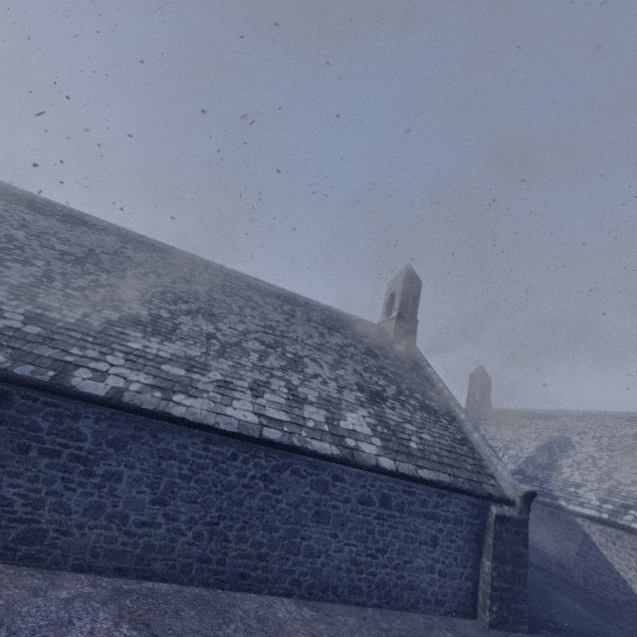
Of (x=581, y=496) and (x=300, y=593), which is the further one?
(x=581, y=496)

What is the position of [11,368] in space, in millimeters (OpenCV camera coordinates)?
(-5626, 921, 5836)

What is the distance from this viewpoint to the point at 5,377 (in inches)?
225

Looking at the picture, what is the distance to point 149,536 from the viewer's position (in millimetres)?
6043

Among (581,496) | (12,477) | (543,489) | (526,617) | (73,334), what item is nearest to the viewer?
(12,477)

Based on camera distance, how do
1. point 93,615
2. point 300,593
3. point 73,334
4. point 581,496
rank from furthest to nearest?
1. point 581,496
2. point 73,334
3. point 300,593
4. point 93,615

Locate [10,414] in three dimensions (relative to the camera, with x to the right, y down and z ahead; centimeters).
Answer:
(-558, 174, 577)

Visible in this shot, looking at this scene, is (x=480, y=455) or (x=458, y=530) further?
(x=480, y=455)

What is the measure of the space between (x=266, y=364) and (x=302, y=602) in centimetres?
542

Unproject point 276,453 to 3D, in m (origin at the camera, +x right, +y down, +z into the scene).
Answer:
(-0.96, 3.05, 7.20)

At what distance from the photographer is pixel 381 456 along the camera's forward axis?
8117mm

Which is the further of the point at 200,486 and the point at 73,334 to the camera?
the point at 73,334

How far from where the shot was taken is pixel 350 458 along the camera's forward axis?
7.57m

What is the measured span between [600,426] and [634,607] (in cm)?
1021

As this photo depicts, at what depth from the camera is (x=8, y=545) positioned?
211 inches

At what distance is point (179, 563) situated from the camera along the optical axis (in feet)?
20.0

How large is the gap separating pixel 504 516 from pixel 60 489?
10205mm

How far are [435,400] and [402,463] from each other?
443cm

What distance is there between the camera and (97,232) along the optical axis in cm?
1236

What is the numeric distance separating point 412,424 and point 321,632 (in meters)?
5.63

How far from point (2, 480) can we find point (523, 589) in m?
11.8

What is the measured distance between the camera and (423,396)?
11.9 meters

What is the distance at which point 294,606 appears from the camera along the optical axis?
633 centimetres
